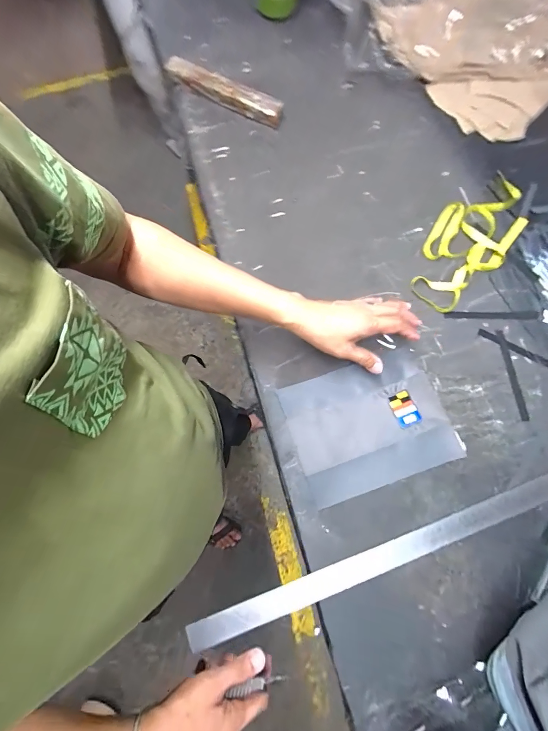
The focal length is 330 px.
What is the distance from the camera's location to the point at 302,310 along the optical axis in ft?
1.350

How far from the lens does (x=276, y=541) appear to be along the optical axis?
4.055 ft

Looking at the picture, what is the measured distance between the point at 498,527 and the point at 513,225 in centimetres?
50.7

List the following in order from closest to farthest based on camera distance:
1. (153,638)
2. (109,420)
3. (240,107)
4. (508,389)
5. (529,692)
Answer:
(109,420)
(529,692)
(508,389)
(240,107)
(153,638)

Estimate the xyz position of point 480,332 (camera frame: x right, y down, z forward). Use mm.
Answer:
(330, -53, 521)

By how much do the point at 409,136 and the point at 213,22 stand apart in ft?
1.891

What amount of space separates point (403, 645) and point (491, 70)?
108.1 cm

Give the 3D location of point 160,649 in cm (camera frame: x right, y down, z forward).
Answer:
(-38.5, 96.5, 110.9)

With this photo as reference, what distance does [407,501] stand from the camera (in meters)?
0.445

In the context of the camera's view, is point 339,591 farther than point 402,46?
No

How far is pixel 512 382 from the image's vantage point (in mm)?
498

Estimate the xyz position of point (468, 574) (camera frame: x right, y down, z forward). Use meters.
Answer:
(0.249, 0.269, 0.419)

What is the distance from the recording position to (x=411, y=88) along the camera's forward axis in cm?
68.3

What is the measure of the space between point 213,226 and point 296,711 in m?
1.533

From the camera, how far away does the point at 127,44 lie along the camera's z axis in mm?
1183

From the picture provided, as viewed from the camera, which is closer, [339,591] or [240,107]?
[339,591]

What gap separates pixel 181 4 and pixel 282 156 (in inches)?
22.93

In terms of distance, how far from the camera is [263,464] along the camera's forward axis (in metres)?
1.317

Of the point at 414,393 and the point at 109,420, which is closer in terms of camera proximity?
the point at 109,420

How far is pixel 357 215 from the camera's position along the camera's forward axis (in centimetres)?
59.7

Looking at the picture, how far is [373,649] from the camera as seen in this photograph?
402mm

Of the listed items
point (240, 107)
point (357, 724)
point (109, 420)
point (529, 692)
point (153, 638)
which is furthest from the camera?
point (153, 638)

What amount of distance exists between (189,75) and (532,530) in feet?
3.311
